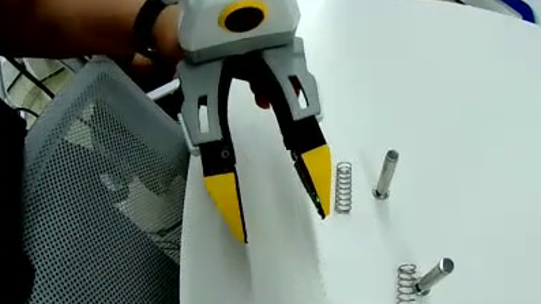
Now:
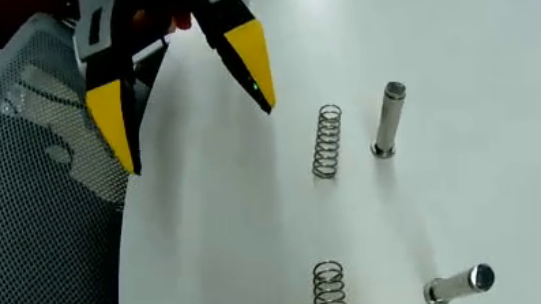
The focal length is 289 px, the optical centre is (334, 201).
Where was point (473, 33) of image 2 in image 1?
[449, 96]
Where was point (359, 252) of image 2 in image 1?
[368, 262]
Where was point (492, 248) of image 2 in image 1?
[459, 259]
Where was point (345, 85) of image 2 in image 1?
[352, 145]
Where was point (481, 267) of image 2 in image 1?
[445, 259]
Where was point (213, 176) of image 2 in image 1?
[260, 211]
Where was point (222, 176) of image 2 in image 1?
[267, 211]
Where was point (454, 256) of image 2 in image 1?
[432, 264]
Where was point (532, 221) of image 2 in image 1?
[488, 240]
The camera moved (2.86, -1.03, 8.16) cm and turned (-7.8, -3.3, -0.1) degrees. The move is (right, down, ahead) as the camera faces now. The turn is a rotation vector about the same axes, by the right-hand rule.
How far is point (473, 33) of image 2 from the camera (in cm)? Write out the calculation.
In image 1: (449, 96)
Lens distortion: too large to triangulate
Estimated depth ≈ 25.9 cm
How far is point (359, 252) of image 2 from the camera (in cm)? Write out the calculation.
In image 1: (368, 262)
Lens distortion: small
Without the rotation = (368, 262) rotated by (7.8, 3.3, 0.1) degrees = (384, 222)
Parallax in y = 222 - 252 = -30 px
Pixels from centre = 222 - 201 = 21 px
Depth = (focal length * move down - pixels from centre * move ahead) / parallax = (289 * (-1.03) - 21 * 8.16) / (-30) = (-297.67 - 171.36) / (-30) = -469.03 / (-30) = 15.6 cm
